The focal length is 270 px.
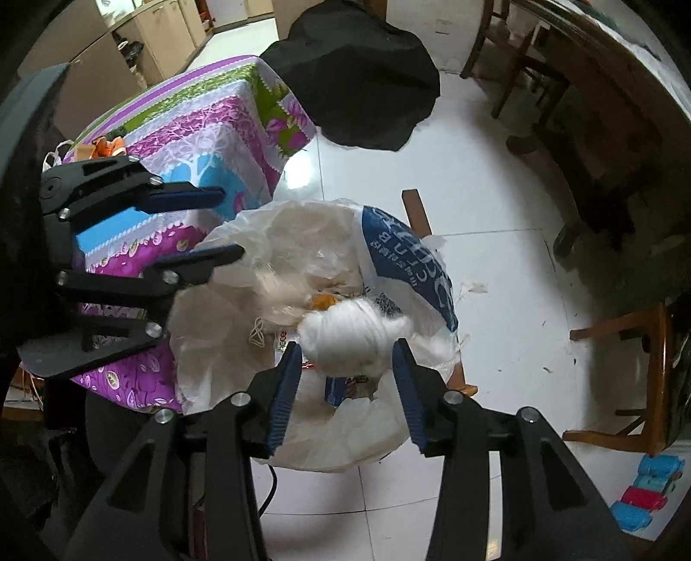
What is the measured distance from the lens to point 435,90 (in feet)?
3.099

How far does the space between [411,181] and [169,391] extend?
879 mm

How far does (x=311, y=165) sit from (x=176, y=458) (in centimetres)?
93.6

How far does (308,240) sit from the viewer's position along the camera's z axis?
281 mm

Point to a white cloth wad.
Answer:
(354, 337)

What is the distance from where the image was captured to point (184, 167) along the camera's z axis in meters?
0.234

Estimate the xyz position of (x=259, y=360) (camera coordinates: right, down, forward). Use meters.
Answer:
(-0.118, 0.100, 0.324)

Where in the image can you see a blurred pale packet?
(281, 298)

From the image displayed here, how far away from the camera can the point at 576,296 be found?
70.5 centimetres

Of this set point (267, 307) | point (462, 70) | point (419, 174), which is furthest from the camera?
point (462, 70)

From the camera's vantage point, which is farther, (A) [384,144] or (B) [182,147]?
(A) [384,144]

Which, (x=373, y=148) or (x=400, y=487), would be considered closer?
(x=400, y=487)

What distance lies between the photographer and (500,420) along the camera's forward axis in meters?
0.069

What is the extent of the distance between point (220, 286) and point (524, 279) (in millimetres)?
857

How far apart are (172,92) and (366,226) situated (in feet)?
1.498

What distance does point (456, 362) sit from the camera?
19.1 cm

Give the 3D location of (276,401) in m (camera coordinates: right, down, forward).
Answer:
(-0.024, 0.040, 0.081)

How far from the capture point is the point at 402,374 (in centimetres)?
10.3

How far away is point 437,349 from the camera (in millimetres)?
203
